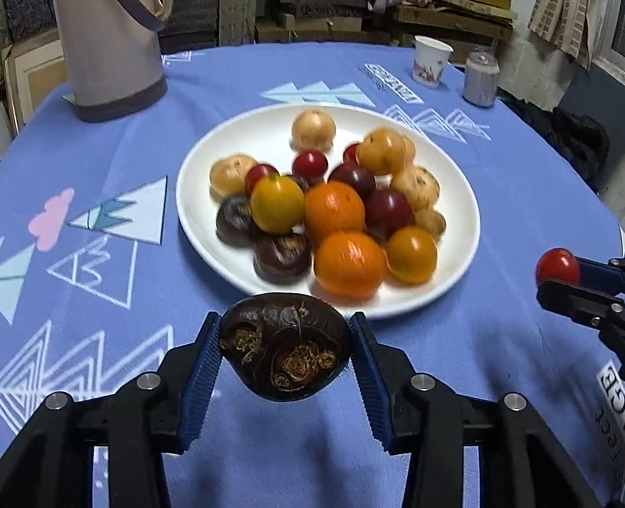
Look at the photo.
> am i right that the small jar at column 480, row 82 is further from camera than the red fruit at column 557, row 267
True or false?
true
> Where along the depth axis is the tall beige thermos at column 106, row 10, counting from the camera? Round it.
approximately 26 cm
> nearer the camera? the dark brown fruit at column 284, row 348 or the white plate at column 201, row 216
the dark brown fruit
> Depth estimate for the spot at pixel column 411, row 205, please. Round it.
approximately 26 cm
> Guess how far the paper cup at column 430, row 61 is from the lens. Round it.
approximately 48 cm
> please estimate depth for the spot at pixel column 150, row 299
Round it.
approximately 21 cm
